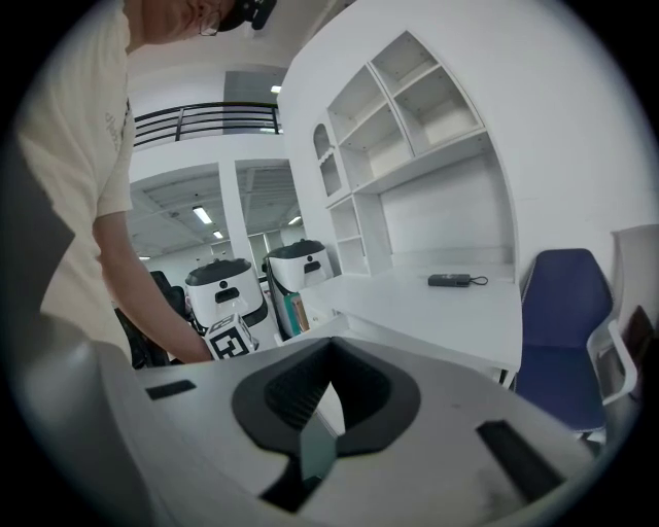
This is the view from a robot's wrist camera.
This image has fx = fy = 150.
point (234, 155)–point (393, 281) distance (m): 2.34
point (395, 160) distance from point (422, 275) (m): 0.69
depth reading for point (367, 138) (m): 0.79
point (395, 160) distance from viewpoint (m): 0.80
